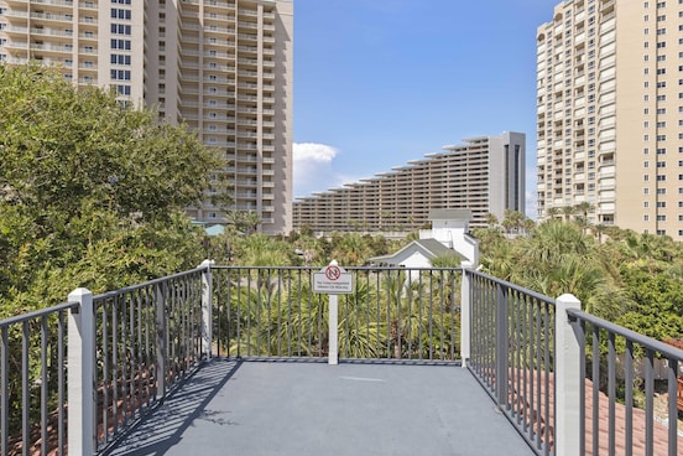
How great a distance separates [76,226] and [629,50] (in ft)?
201

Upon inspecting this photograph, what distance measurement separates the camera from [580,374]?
216cm

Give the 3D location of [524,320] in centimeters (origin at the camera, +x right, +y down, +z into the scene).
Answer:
(119, 60, 278)

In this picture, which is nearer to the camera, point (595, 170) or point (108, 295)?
point (108, 295)

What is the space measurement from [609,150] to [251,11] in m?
48.0

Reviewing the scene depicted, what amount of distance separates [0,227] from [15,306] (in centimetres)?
89

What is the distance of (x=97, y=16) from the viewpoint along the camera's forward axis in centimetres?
4091

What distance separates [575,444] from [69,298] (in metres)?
2.80

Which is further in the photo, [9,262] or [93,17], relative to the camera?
[93,17]

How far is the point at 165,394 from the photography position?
11.2 feet

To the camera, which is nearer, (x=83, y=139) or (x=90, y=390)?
(x=90, y=390)

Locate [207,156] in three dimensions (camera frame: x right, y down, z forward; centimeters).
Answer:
(-322, -171, 989)

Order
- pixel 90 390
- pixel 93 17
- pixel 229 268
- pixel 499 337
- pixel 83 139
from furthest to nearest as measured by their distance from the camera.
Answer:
pixel 93 17 > pixel 83 139 > pixel 229 268 > pixel 499 337 > pixel 90 390

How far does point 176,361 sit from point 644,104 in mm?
59808

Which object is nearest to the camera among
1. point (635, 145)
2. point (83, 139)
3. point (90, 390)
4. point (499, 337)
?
point (90, 390)

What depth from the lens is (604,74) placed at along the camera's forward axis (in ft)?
171

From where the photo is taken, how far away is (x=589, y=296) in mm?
9348

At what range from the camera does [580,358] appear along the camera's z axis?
2.14 m

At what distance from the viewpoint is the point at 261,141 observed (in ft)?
180

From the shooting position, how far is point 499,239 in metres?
34.0

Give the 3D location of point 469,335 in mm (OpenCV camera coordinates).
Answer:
(1280, 1070, 4257)

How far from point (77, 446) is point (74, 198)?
15.5 ft

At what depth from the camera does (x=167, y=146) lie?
8011 mm
